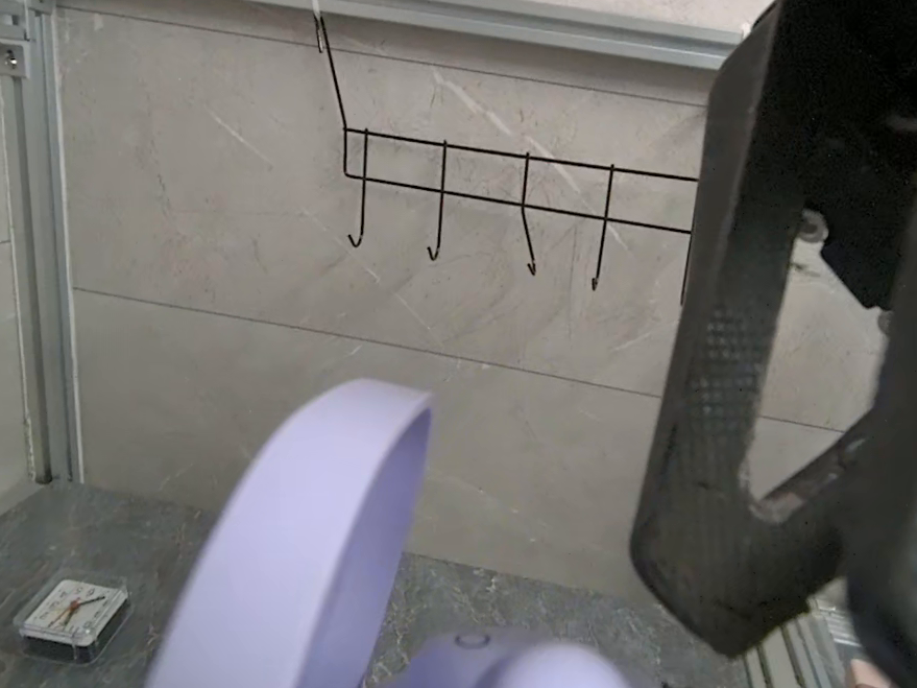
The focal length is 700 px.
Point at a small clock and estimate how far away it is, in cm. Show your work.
Location: (72, 620)
Edges: (25, 614), (119, 624)
Apparent size = √((119 − 25)² + (624 − 614)²) = 95 px
True size ≈ 7.0 cm
Distance = focal length × true size ÷ apparent size = 700 × 7.0 ÷ 95 = 51.6 cm
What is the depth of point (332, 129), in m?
0.646
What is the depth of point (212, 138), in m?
0.662
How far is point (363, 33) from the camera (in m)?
0.617
